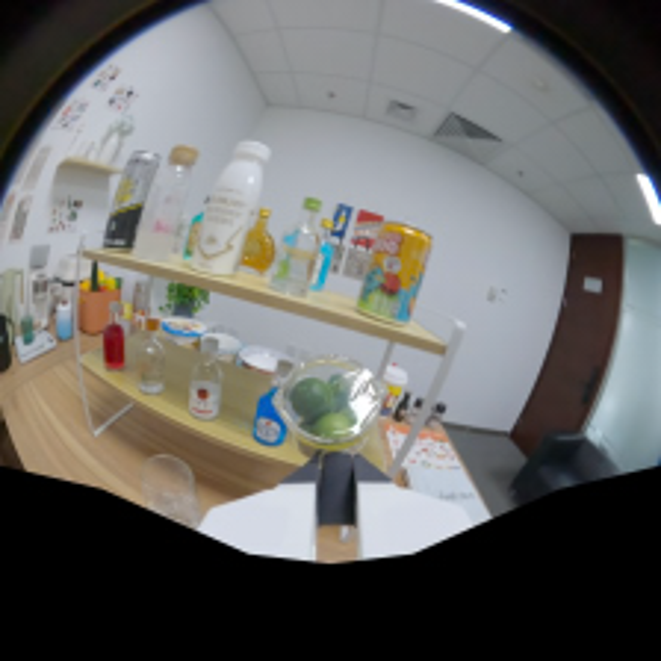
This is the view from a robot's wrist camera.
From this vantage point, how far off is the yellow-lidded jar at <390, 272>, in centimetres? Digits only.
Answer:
21.9
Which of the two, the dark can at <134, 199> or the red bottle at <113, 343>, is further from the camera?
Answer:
red bottle
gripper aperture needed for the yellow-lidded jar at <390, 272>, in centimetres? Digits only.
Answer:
4.9
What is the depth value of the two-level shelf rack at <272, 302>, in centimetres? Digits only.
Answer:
21.4
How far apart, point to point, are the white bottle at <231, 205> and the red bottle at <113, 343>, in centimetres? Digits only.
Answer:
25.3
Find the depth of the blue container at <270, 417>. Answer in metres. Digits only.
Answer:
0.257
